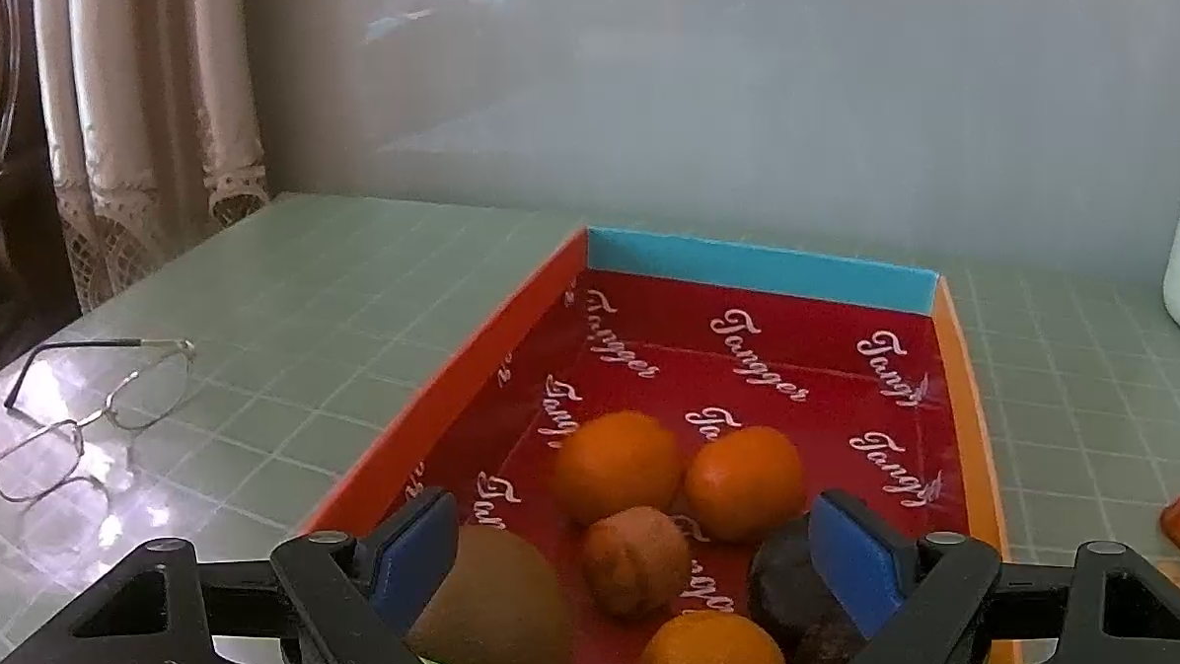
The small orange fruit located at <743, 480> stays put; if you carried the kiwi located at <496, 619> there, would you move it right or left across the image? Right.
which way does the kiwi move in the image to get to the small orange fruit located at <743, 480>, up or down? Up.
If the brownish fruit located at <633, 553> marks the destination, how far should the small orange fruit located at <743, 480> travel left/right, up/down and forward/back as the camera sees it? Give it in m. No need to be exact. 0.03 metres to the left; 0.02 metres down; 0.02 metres back.
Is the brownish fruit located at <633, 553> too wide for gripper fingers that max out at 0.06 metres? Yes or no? No.
